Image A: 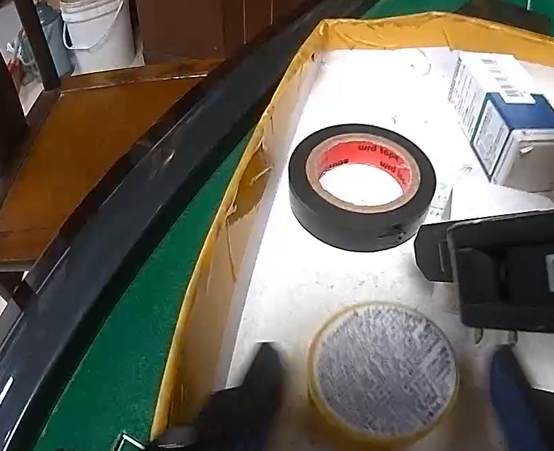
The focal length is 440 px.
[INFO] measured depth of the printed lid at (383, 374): 10.1 centimeters.
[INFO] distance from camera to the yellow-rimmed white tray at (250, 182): 14.9 centimeters.
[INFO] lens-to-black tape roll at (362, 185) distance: 17.7 centimeters.
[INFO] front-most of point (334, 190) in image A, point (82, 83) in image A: Point (334, 190) in image A.
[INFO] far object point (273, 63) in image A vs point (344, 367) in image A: Point (273, 63) in image A.
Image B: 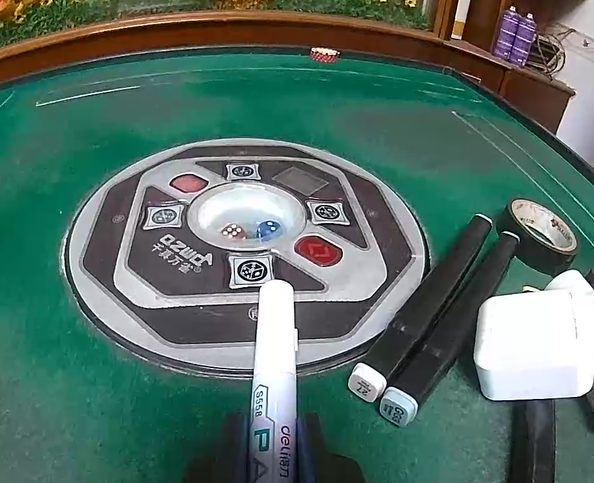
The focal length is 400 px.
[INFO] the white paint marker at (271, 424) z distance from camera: 10.4 centimeters.
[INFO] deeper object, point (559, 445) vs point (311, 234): Point (311, 234).
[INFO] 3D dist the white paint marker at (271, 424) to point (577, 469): 13.3 centimeters.
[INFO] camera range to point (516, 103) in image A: 17.0 centimeters.
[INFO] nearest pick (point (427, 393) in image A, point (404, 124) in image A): Point (427, 393) in image A.
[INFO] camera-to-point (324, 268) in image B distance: 18.5 centimeters.
